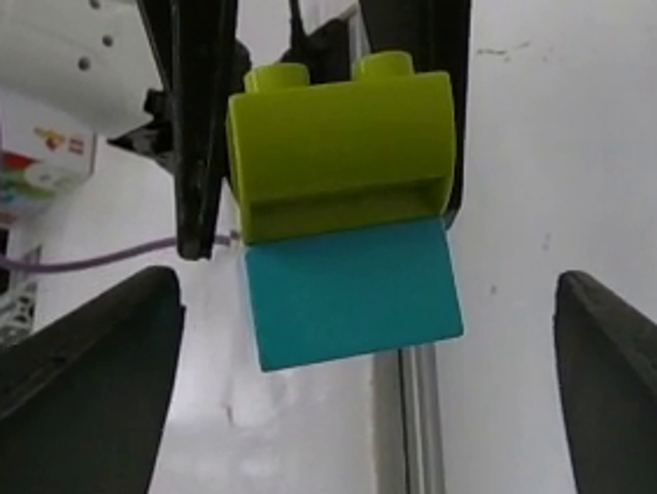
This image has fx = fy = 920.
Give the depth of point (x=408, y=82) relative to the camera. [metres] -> 0.134 metres
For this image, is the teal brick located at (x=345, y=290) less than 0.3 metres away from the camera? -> yes
